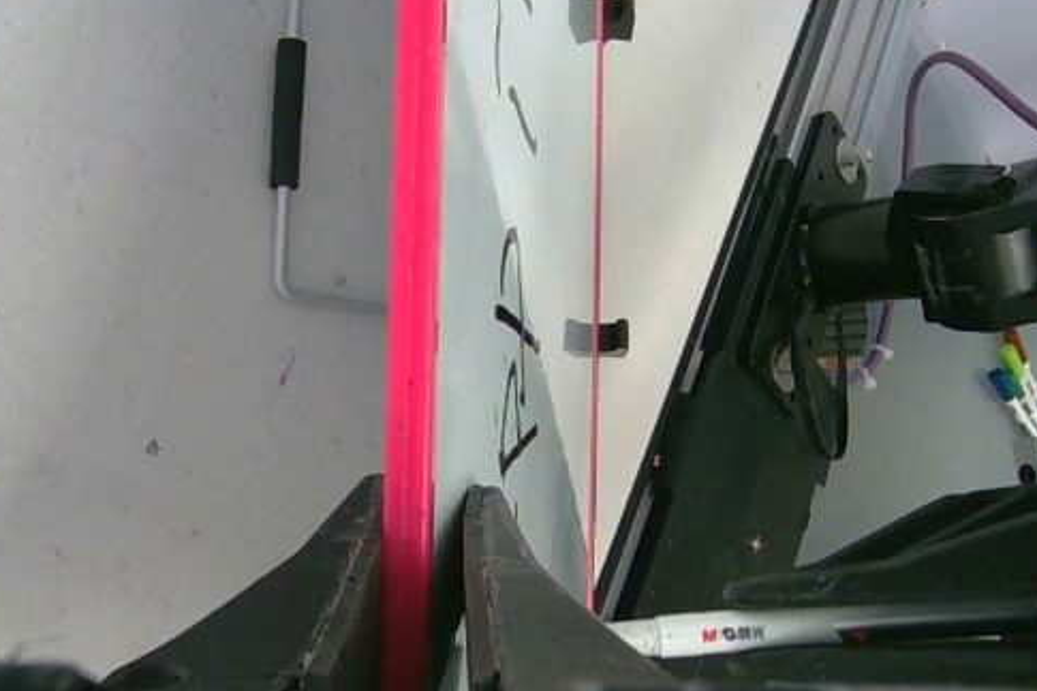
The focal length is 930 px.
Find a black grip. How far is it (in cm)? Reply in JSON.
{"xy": [293, 52], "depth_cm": 33.0}
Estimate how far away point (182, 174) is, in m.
0.303
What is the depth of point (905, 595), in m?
0.212
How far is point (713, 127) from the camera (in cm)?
51.6
